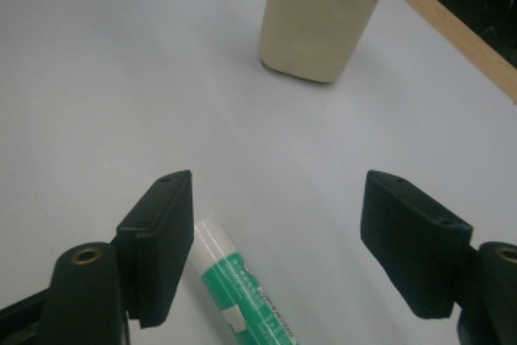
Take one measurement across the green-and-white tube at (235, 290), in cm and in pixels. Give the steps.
True size ≈ 2.4 cm
Edges: (216, 303), (256, 277)
Size in pixels = √((256 - 216)² + (303 - 277)²) = 48 px
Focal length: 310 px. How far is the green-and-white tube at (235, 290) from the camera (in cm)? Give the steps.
Distance from the camera = focal length × true size / size in pixels = 310 × 2.4 / 48 = 15.5 cm
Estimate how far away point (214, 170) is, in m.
0.22
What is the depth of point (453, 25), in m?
0.44
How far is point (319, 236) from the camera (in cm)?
20.7
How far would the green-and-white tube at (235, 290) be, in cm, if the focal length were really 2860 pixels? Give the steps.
Distance from the camera = focal length × true size / size in pixels = 2860 × 2.4 / 48 = 143.0 cm
